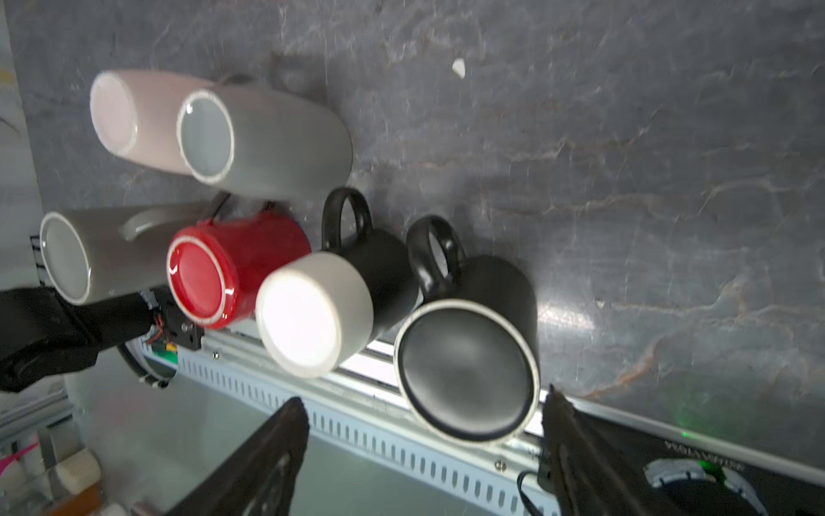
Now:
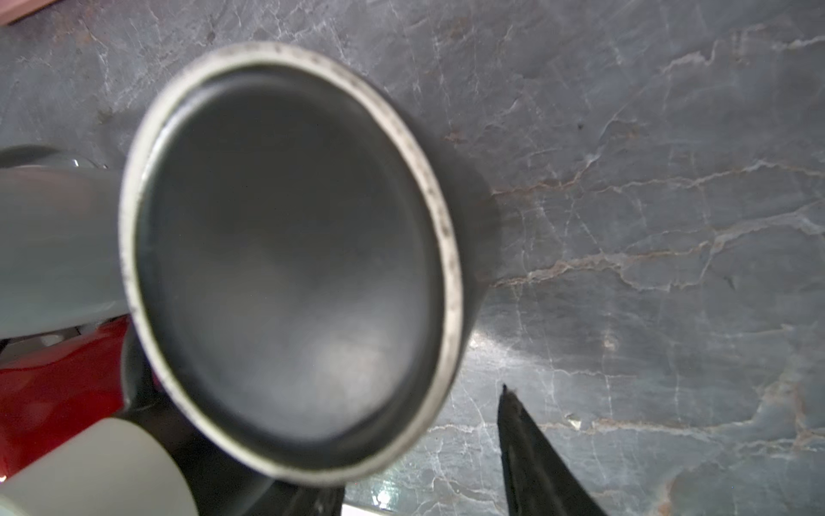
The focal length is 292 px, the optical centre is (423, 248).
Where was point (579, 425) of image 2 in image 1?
[602, 304]
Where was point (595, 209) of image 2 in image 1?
[639, 163]
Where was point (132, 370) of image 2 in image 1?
[329, 227]
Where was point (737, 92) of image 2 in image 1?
[741, 99]
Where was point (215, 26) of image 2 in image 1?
[383, 2]
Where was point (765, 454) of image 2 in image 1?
[716, 326]
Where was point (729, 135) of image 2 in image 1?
[732, 125]
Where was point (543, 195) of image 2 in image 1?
[606, 151]
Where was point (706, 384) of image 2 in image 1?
[689, 281]
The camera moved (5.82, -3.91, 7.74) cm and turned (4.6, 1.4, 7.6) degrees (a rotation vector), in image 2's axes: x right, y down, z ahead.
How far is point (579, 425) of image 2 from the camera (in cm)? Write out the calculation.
Match in image 1: (602, 304)
Lens distortion: small, but non-square pixels can throw off triangulation
Estimated depth ≈ 13.6 cm
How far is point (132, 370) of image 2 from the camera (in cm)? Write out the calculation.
Match in image 1: (329, 227)
Lens distortion: small
With the camera's turn undone = (329, 227) rotated by (-4.6, -1.4, -7.6) degrees = (321, 264)
Shift in x = 321 − 132 = 189 px
Pixels from centre = 321 − 423 = -102 px
Depth = (focal length × move right − pixels from centre × move ahead) ÷ shift = (292 × 5.82 − (-102) × 7.74) ÷ 189 = (1699.44 − (-789.48)) ÷ 189 = 2488.92 ÷ 189 = 13.2 cm
